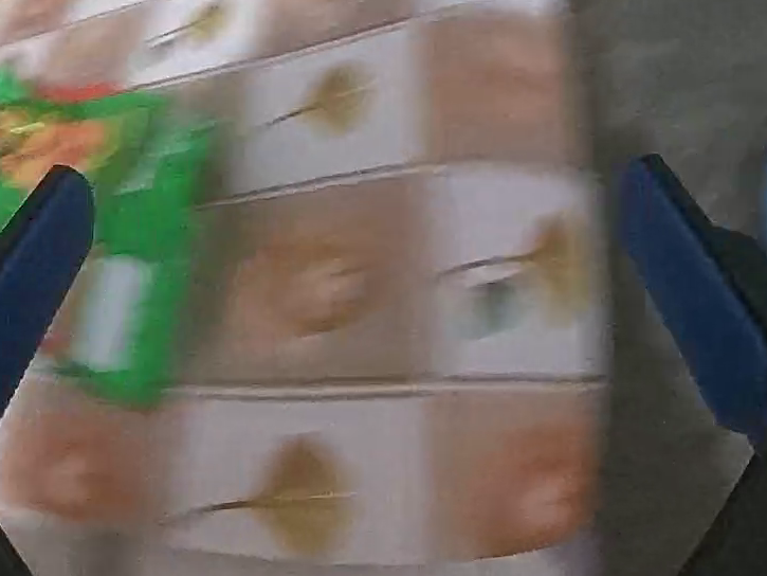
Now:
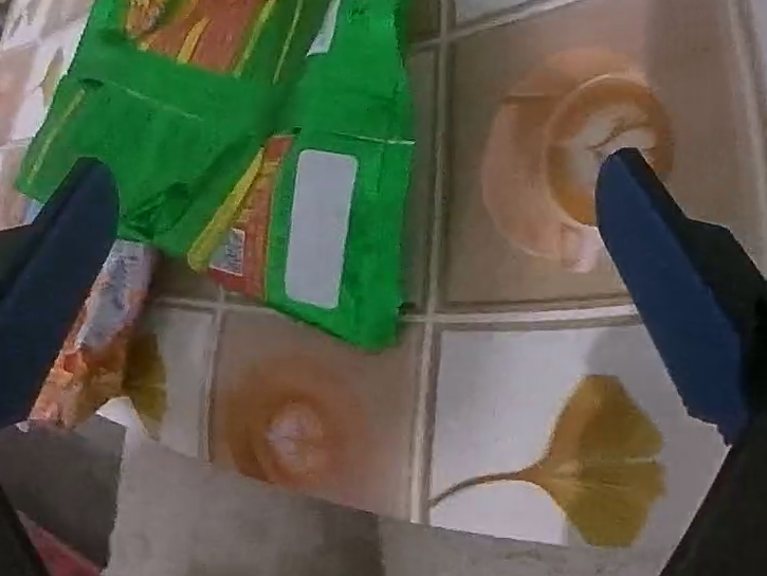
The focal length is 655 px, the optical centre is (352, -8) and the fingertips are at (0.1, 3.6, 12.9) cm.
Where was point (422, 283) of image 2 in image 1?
[184, 364]
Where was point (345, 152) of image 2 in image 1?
[137, 267]
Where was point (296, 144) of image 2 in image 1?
[105, 255]
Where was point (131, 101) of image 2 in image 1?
out of view
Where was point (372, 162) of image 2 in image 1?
[156, 276]
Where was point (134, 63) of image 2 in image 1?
out of view
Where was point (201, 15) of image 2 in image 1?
[40, 151]
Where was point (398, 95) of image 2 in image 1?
[183, 233]
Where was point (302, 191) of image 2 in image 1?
[104, 288]
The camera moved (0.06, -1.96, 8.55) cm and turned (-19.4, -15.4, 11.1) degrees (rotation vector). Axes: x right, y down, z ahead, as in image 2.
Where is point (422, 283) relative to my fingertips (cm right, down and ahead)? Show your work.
Same point in image 1: (184, 364)
Lens distortion: too large to triangulate
Depth by eye ~ 18.5 cm
Right of the camera ~ 2.2 cm
Down from the camera ~ 8.9 cm
From the fingertips = (right, down, depth) - fingertips = (2.2, 8.9, 18.5) - (0.1, 3.6, 12.9) = (2.1, 5.3, 5.6) cm
Between the fingers? no
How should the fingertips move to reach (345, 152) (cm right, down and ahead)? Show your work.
Same point in image 1: (137, 267)
Lens distortion: too large to triangulate
Depth by eye ~ 19.5 cm
Right of the camera = (x - centre x) * depth / focal length = (345 - 352) * 19.5 / 655 = -0.2 cm
Down from the camera = (y - centre y) * depth / focal length = (152 - (-8)) * 19.5 / 655 = 4.8 cm
From the fingertips = (right, down, depth) - fingertips = (-0.2, 4.8, 19.5) - (0.1, 3.6, 12.9) = (-0.3, 1.2, 6.6) cm
Between the fingers? no
